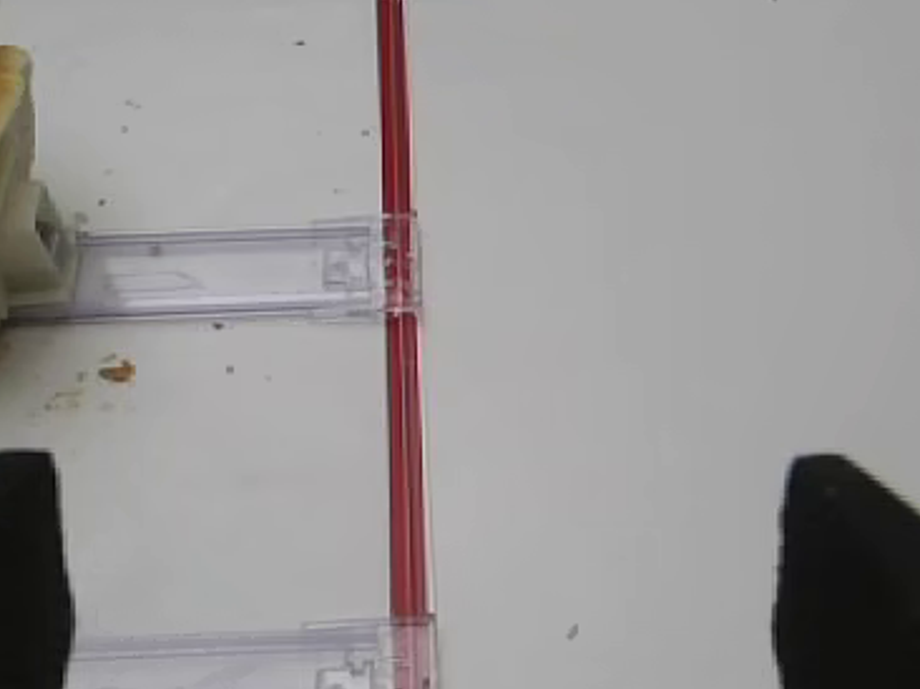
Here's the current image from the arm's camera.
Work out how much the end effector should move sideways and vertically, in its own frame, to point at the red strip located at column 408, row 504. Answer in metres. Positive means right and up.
[-0.003, -0.139]
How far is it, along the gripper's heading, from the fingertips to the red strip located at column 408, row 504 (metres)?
0.204
